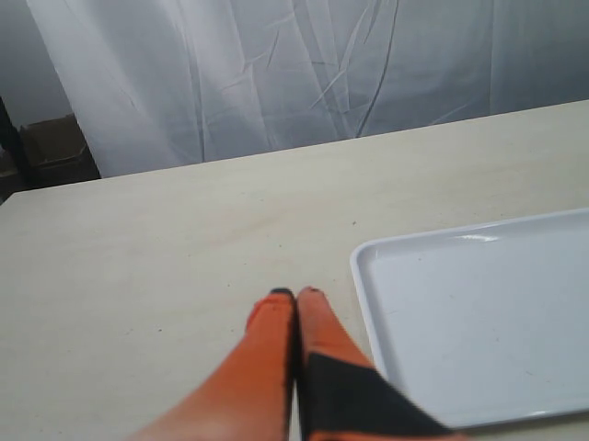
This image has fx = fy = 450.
Let me know the depth of the spot at pixel (255,147).
(A) 44 cm (B) 312 cm (C) 84 cm (D) 162 cm
C
State how much farther from the camera the spot at pixel (330,70) is than the spot at pixel (202,288).
(A) 33 cm (B) 48 cm
A
Distance from camera: which is greater, the spot at pixel (444,296) or the spot at pixel (415,16)?
(A) the spot at pixel (415,16) (B) the spot at pixel (444,296)
A
Tell me which of the spot at pixel (42,245) and the spot at pixel (380,265) is more distant from the lens.
(A) the spot at pixel (42,245) (B) the spot at pixel (380,265)
A
